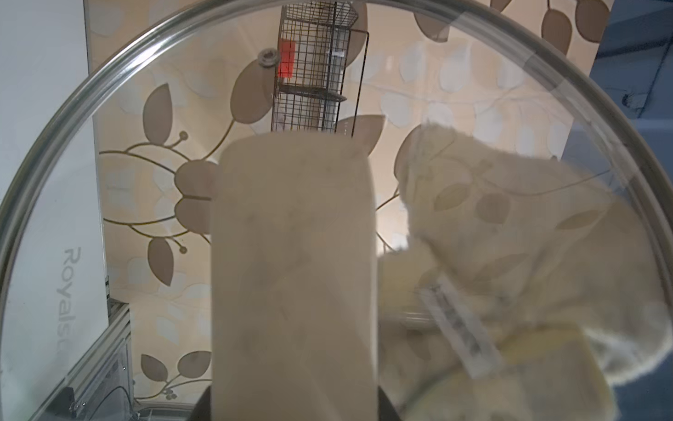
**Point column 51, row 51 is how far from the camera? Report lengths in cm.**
The z-distance from the camera to point column 51, row 51 is 37.4 cm.

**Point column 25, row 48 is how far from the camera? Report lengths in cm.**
The z-distance from the camera to point column 25, row 48 is 33.4 cm.

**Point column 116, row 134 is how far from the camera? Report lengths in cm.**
The z-distance from the camera to point column 116, row 134 is 56.1 cm.

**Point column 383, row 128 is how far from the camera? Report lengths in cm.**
The z-distance from the camera to point column 383, row 128 is 64.6 cm.

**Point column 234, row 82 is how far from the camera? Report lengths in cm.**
The z-distance from the camera to point column 234, row 82 is 58.8 cm.

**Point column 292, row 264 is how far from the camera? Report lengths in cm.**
The z-distance from the camera to point column 292, row 264 is 7.5 cm.

